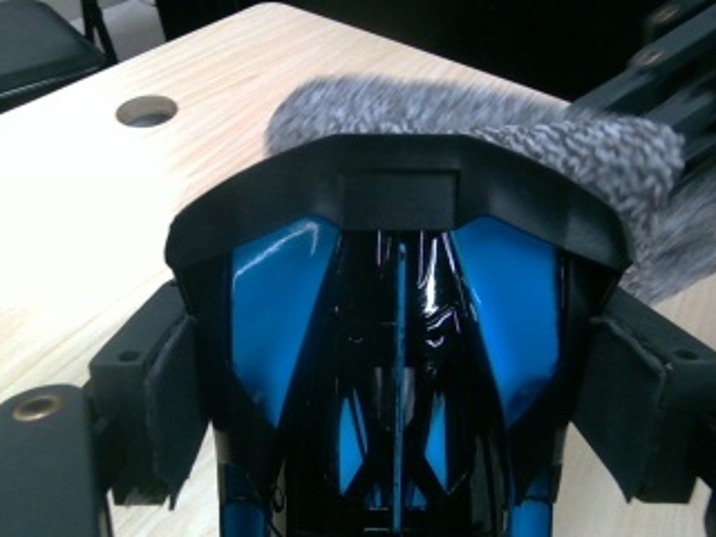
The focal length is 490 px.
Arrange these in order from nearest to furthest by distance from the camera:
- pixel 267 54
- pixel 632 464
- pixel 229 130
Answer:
1. pixel 632 464
2. pixel 229 130
3. pixel 267 54

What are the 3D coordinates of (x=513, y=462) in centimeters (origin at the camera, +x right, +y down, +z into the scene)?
(2.4, 3.0, 7.6)

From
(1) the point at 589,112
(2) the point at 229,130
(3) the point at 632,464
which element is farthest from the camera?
(2) the point at 229,130

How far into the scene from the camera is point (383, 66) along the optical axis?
47.4cm

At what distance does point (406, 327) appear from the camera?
0.237ft

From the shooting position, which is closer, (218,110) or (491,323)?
(491,323)

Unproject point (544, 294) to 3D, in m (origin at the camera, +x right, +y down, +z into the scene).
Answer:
(0.027, 0.004, 0.073)

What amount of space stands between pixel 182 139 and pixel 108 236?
11.0 cm

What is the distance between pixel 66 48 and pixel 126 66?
0.637m

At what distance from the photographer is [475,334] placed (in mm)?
73

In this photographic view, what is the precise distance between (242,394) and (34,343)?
22.9 cm

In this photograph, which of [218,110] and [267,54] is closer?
[218,110]

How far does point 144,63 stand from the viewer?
446 millimetres

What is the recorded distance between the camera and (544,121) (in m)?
0.124

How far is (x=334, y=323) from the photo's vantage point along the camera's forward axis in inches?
2.90

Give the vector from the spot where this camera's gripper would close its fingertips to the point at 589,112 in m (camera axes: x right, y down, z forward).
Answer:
(0.058, -0.049, 0.019)

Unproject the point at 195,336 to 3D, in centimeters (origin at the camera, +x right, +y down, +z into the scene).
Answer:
(-2.6, 1.1, 7.7)

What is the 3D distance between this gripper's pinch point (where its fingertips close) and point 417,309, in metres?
0.042

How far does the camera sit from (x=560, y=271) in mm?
73

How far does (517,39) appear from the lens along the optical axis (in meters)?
0.818

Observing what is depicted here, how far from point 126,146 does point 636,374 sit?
381mm

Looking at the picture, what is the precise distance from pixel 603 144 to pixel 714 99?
35 mm

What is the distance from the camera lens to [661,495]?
64 mm

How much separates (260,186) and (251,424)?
0.037m

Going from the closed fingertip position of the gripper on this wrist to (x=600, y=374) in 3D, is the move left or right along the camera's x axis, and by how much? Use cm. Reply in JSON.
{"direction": "right", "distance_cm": 3.1}

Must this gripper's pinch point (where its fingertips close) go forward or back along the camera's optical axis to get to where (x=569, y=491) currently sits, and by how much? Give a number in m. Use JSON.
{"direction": "forward", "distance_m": 0.107}
